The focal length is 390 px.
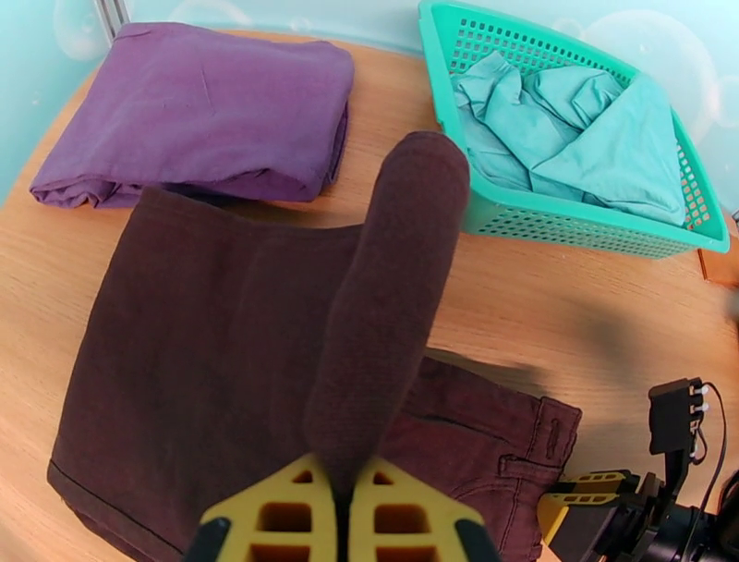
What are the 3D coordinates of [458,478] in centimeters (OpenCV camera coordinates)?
(7.6, 13.3, 23.5)

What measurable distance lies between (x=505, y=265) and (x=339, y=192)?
0.157 metres

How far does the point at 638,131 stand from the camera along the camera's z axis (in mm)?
269

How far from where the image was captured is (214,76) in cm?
33.1

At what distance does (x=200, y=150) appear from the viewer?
30.0cm

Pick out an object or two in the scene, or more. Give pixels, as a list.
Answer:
- trousers (203,341)

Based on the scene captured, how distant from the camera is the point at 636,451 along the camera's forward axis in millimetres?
259

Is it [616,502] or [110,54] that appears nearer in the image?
[616,502]

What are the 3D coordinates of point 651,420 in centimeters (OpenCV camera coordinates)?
(19.2, 8.6, 17.3)

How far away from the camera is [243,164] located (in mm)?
287

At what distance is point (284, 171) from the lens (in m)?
0.279

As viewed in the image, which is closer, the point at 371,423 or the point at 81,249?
the point at 371,423

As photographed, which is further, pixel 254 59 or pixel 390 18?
pixel 390 18

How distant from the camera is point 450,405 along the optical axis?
24.9 centimetres

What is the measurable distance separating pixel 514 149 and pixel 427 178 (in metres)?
0.300

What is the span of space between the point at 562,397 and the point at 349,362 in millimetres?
278

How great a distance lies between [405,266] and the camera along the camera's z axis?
0.077m

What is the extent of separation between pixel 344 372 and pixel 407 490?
0.091 feet
